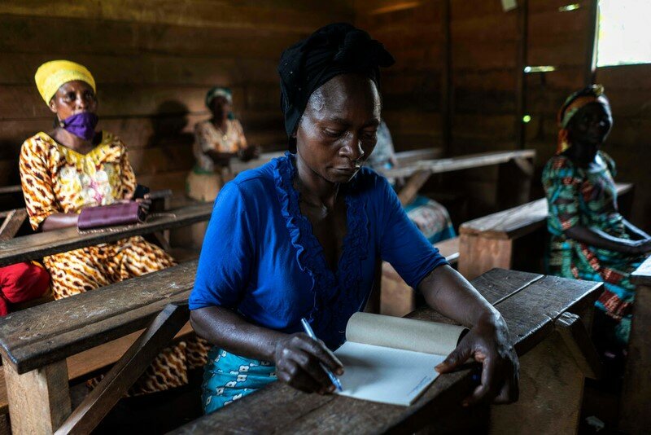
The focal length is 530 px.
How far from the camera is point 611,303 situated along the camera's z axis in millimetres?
2969

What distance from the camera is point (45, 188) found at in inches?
113

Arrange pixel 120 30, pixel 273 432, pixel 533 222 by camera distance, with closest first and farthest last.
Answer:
pixel 273 432
pixel 533 222
pixel 120 30

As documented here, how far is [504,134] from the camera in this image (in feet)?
20.9

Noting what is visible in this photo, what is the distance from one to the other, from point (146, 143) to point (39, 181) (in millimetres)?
2996

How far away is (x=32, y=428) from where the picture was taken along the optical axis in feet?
5.45

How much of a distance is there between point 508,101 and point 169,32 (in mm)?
3927

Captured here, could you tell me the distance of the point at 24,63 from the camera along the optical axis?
4770 mm

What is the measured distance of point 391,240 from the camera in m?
1.70

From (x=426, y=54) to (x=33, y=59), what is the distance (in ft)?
14.9

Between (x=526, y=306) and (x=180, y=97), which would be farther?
(x=180, y=97)

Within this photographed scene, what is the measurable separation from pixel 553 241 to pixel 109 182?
271 cm

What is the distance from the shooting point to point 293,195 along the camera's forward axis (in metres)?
1.52

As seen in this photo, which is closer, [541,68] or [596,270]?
[596,270]

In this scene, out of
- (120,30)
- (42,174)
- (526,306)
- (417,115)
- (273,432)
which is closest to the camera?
(273,432)

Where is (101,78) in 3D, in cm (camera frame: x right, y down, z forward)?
(-223, -138, 530)

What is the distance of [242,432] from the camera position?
1.00 meters

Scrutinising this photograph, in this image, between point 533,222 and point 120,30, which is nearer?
point 533,222

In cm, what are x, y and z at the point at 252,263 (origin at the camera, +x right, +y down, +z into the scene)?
(-20, 12, 144)

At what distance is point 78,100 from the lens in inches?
119

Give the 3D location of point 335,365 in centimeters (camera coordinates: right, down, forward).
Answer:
(2, 30, 109)

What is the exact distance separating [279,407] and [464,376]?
0.42 metres

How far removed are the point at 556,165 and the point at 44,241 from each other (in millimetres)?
2757
